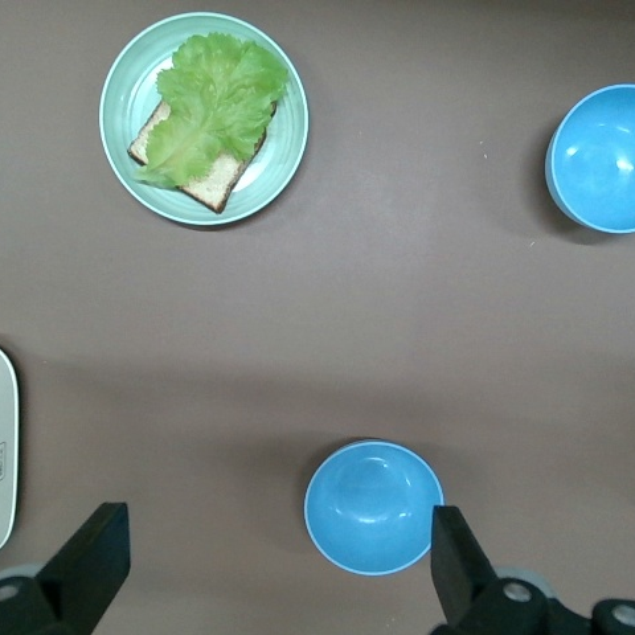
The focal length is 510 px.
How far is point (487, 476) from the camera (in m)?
0.54
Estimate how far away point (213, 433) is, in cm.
53.6
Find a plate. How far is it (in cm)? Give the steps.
Pixel: (130, 99)
Edge pixels: (128, 44), (278, 193)
Span in pixels = √((278 - 128)² + (193 - 44)²) = 211 px
Actual span ≈ 19.5 cm
Distance = focal length × actual span / span in pixels = 510 × 19.5 / 211 = 47.1 cm
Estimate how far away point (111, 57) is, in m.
0.50
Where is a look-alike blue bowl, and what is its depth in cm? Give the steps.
Pixel: (621, 158)
Edge pixels: (620, 85), (620, 232)
Span in pixels = 232 - 85 = 147 px
Actual span ≈ 13.2 cm
Distance = focal length × actual span / span in pixels = 510 × 13.2 / 147 = 45.8 cm
